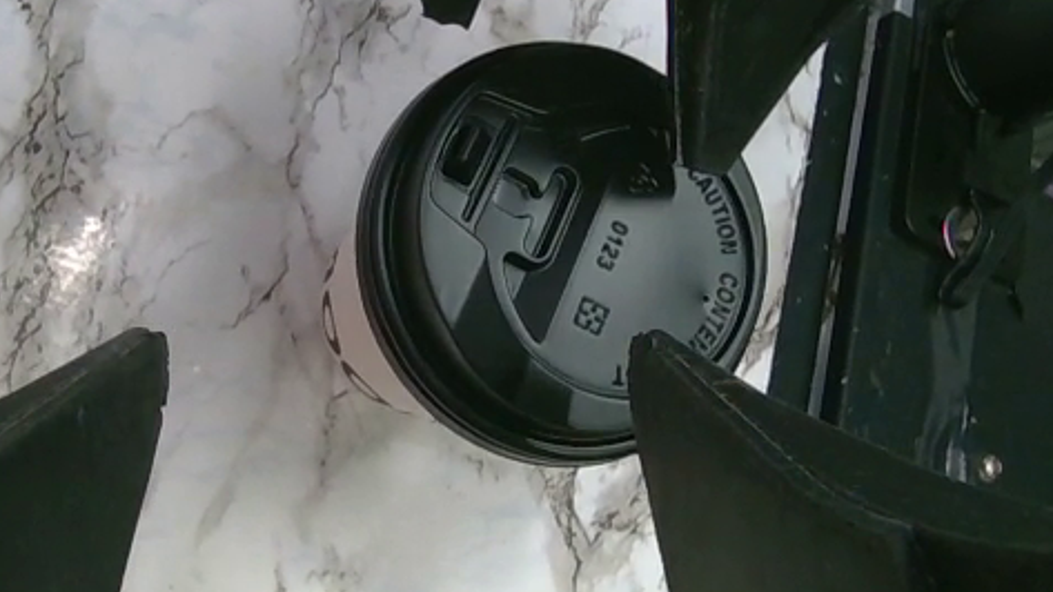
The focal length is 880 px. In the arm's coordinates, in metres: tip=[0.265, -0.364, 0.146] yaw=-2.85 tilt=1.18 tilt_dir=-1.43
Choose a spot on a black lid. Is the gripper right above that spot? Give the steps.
Black lid: pixel (530, 232)
Spot straight below the gripper: (267, 415)
Offset right in the image: about 0.029 m
Offset up in the image: about 0.027 m
Image right, in the arm's axes = (cos(yaw), sin(yaw)) = (cos(-2.85), sin(-2.85)) = (-0.958, -0.287)
Image up, in the arm's axes = (-sin(yaw), cos(yaw)) = (0.287, -0.958)
Move = offset right * image right + offset up * image up = 0.029 * (-0.958, -0.287) + 0.027 * (0.287, -0.958) = (-0.020, -0.034) m
New position = tip + move = (0.265, -0.364) + (-0.020, -0.034) = (0.245, -0.398) m
Distance to move = sqrt((-0.020)^2 + (-0.034)^2) = 0.039 m
Lined up (within 0.02 m)? 0.039 >= 0.02, so no
